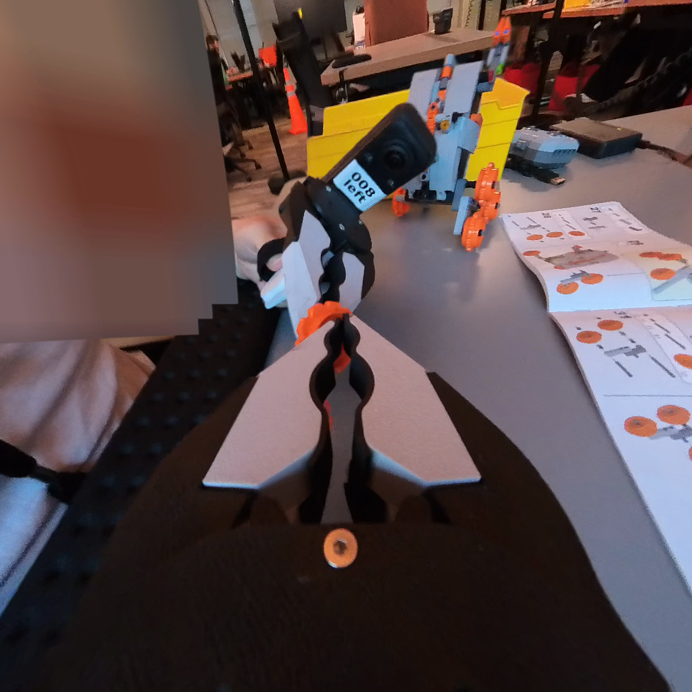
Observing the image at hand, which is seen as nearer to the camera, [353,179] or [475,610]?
[475,610]

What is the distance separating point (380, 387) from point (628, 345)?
21.9 cm

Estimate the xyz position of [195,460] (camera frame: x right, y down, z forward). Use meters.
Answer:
(-0.036, 0.027, 0.069)

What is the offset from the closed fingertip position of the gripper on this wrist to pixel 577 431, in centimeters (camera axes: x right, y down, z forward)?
(14.3, 6.5, 2.4)

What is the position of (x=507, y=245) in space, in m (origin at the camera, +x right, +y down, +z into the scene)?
(0.178, -0.110, 0.320)

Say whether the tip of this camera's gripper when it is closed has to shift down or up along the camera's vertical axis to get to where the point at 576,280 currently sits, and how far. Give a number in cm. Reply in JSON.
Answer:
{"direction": "up", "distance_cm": 4.2}

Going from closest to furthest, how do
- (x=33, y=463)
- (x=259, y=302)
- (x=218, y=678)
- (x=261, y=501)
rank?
1. (x=218, y=678)
2. (x=261, y=501)
3. (x=33, y=463)
4. (x=259, y=302)

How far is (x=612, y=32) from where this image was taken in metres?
2.085

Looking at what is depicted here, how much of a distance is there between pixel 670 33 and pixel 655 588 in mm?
3321

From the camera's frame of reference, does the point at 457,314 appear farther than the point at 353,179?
Yes

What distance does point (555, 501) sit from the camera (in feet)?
0.199

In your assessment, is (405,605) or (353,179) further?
(353,179)

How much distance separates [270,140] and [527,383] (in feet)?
17.066

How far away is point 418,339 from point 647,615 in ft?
0.615

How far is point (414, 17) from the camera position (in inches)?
78.61

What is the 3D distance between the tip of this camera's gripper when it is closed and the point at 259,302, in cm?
17.5

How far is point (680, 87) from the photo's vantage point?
79.06 inches

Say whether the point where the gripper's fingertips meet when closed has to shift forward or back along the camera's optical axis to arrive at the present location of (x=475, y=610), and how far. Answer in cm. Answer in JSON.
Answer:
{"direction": "back", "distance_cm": 11.0}

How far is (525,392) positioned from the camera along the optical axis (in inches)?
7.91

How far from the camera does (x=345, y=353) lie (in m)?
0.140

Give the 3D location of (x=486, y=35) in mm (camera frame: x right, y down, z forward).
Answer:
(560, -1241, 1162)

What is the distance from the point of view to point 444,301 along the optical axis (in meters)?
0.278

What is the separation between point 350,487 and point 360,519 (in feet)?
0.062

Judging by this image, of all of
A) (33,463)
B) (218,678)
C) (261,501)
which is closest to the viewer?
(218,678)

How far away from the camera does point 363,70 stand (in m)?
1.222

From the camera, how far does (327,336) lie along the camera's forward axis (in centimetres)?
11.7
